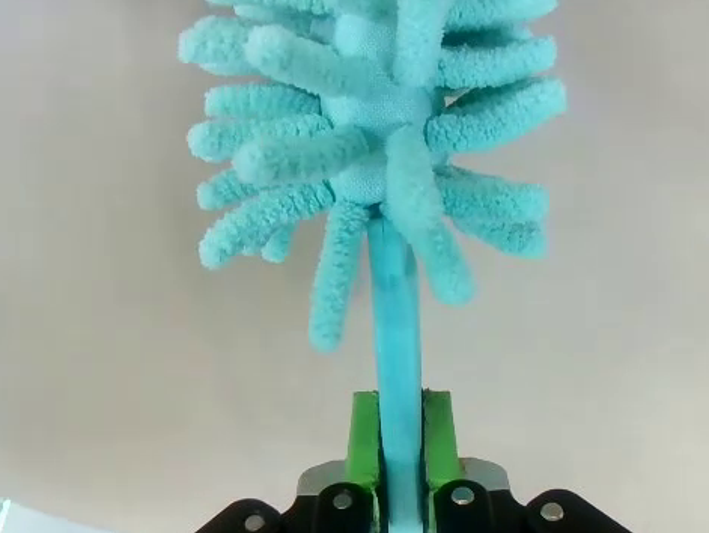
What's the additional depth of the point at x=553, y=348 compared with the point at x=480, y=526?

My estimate is 15.3 cm.

How far off is the point at x=553, y=301 from whoever took this picture?

It's about 23.1 cm away.

i need the depth for the point at x=137, y=280

Approximately 21.2 cm.

Report the depth value at the point at x=654, y=53.

The depth is 18.3 cm.

The point at x=553, y=301 and the point at x=176, y=434: distance?

Approximately 18.9 cm.

Please tell me the depth of the point at x=666, y=265 as seen from the camera.

Around 22.7 cm.

Let me know the depth of the point at x=176, y=434.

Its depth is about 25.0 cm.

